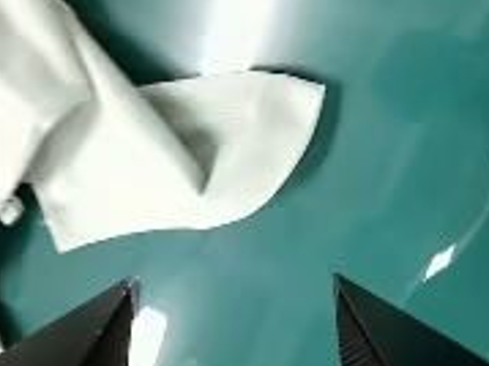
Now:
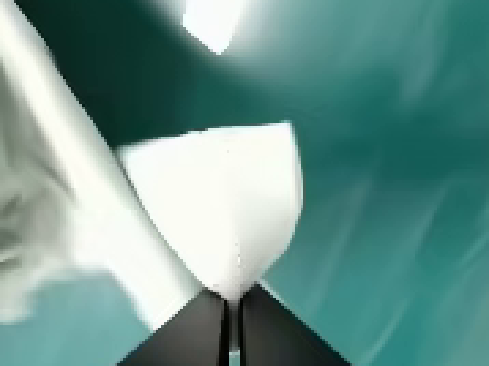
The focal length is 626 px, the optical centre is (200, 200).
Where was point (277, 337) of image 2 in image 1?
on the gripper
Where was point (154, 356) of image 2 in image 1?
on the gripper
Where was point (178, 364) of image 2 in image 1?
on the gripper
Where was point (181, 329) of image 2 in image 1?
on the gripper
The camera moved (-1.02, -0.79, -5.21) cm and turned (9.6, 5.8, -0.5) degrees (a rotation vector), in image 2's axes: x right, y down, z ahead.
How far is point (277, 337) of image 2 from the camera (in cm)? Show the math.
Match in image 1: it moves with the camera, so can't triangulate
Depth ≈ 12.8 cm
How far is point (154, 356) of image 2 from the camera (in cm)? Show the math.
Match in image 1: it moves with the camera, so can't triangulate
Depth ≈ 11.6 cm
